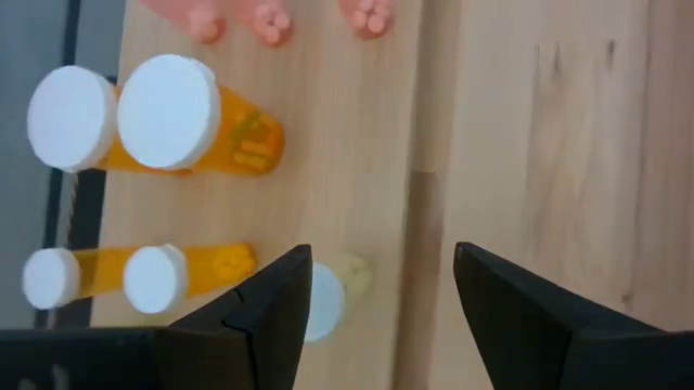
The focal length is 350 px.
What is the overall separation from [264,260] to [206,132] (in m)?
0.086

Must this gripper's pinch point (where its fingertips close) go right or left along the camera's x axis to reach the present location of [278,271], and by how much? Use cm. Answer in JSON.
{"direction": "left", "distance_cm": 2.7}

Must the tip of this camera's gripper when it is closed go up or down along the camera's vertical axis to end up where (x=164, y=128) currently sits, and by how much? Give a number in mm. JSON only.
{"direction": "up", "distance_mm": 46}

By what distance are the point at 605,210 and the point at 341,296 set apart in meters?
0.160

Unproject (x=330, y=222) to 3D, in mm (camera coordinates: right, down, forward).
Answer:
(-11, 13, 186)

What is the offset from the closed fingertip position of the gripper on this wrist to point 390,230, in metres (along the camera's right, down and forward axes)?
(0.010, -0.003, 0.067)

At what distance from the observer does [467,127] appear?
21.4 cm

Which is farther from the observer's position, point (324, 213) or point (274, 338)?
point (324, 213)

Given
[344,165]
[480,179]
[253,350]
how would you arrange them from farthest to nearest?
[480,179]
[344,165]
[253,350]

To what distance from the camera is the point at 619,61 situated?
7.58 inches

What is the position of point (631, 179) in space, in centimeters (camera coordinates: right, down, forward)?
(15.2, -1.0, 18.8)

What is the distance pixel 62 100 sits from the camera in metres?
0.153

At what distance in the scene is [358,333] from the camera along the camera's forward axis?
0.583 feet

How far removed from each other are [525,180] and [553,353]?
16.0 centimetres

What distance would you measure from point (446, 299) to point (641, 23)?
188mm

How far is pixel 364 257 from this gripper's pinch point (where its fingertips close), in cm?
7.1

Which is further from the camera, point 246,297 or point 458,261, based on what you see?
point 458,261

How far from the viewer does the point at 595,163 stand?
193 mm

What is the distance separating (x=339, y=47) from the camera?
0.190m

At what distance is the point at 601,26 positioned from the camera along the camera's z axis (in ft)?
0.643

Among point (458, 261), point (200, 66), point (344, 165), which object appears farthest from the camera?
point (344, 165)

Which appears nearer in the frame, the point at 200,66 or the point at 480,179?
the point at 200,66

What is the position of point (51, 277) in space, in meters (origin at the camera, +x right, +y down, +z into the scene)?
(-0.133, 0.035, 0.155)

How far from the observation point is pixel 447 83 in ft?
0.717

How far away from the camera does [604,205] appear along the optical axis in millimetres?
191

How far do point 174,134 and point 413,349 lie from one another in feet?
0.583

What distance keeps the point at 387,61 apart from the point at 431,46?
58mm
